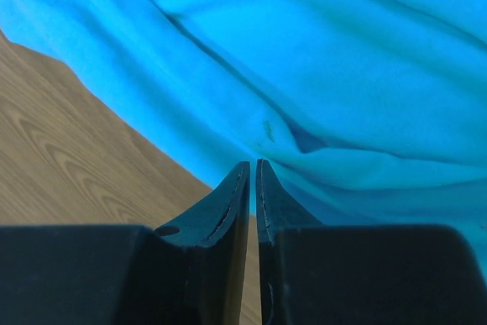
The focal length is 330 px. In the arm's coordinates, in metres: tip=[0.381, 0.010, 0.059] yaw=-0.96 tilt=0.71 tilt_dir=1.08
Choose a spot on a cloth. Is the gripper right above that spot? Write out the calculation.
Cloth: pixel (355, 54)
Spot straight below the gripper: (265, 158)
Error right in the picture ≈ 0.039 m
Error up in the picture ≈ 0.049 m
Picture right, in the arm's axes = (cos(yaw), sin(yaw)) = (cos(-0.96), sin(-0.96)) = (0.574, -0.819)
Picture up, in the arm's axes = (-sin(yaw), cos(yaw)) = (0.819, 0.574)
Move = error right × picture right + error up × picture up = 0.039 × (0.574, -0.819) + 0.049 × (0.819, 0.574) = (0.063, -0.004) m
Target = tip + move = (0.381, 0.010) + (0.063, -0.004) = (0.444, 0.006) m
Length of the move = √(0.063² + (-0.004)²) = 0.063 m
Lined up (within 0.02 m)? 0.063 ≥ 0.02, so no
